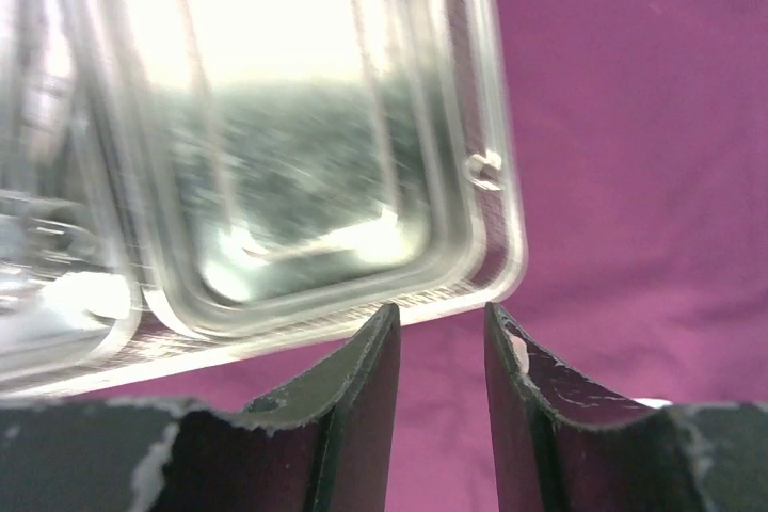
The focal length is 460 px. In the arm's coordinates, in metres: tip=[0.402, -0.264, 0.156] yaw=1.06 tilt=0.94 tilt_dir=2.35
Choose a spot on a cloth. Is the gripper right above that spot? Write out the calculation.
Cloth: at (701, 107)
Where the gripper would land: (366, 290)
Offset right in the picture ~ 0.270 m
Offset up in the picture ~ 0.138 m
Picture right, in the arm's axes = (cos(yaw), sin(yaw)) = (cos(1.06), sin(1.06)) = (0.489, 0.872)
Picture up, in the arm's axes = (-sin(yaw), cos(yaw)) = (-0.872, 0.489)
Move = offset right * picture right + offset up * picture up = 0.270 * (0.489, 0.872) + 0.138 * (-0.872, 0.489) = (0.012, 0.303) m
Goal = tip + move = (0.402, -0.264) + (0.012, 0.303) = (0.414, 0.039) m
Distance to move = sqrt(0.012**2 + 0.303**2) = 0.303 m
Lined up (within 0.02 m)? 0.303 >= 0.02, so no
